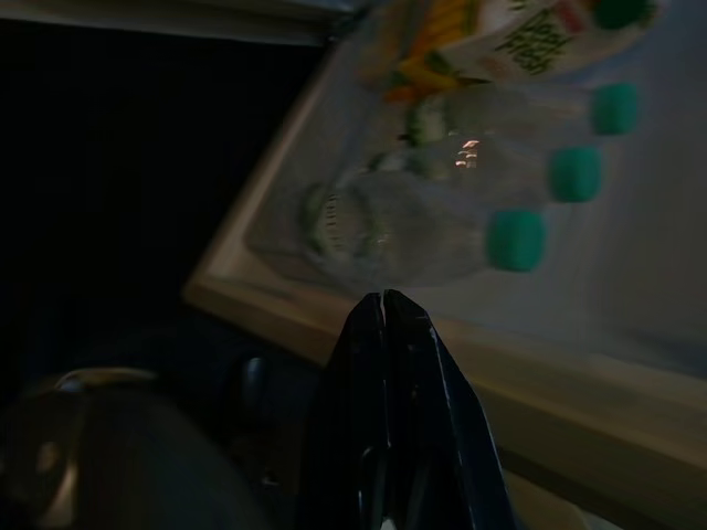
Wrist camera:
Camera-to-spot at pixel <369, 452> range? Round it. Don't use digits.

seven centimetres

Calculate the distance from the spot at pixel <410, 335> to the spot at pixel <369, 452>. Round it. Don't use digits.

two centimetres

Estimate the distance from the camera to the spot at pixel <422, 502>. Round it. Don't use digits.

six centimetres

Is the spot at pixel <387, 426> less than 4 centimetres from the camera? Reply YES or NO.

NO

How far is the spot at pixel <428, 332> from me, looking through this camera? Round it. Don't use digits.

eight centimetres

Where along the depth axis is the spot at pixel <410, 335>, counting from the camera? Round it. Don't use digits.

eight centimetres

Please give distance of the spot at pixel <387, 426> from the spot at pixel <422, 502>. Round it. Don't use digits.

one centimetre

